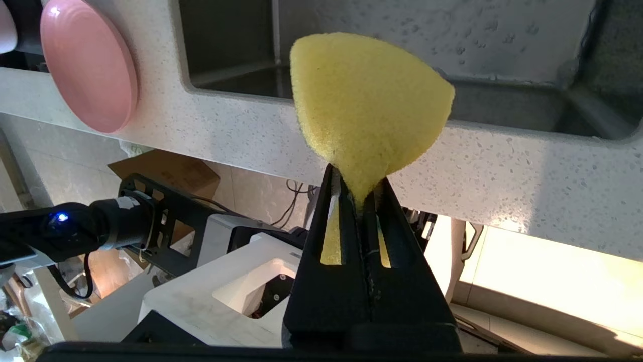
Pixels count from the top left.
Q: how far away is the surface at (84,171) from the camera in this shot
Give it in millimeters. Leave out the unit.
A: 2213
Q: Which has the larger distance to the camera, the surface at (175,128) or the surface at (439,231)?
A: surface at (439,231)
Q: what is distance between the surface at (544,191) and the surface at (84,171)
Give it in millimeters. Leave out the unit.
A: 2657
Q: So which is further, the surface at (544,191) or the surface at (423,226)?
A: surface at (423,226)
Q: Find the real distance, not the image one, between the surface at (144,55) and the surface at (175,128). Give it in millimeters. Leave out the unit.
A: 108
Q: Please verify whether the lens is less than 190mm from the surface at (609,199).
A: no
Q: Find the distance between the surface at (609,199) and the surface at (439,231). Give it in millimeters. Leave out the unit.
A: 789
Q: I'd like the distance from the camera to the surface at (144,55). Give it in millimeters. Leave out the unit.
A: 458
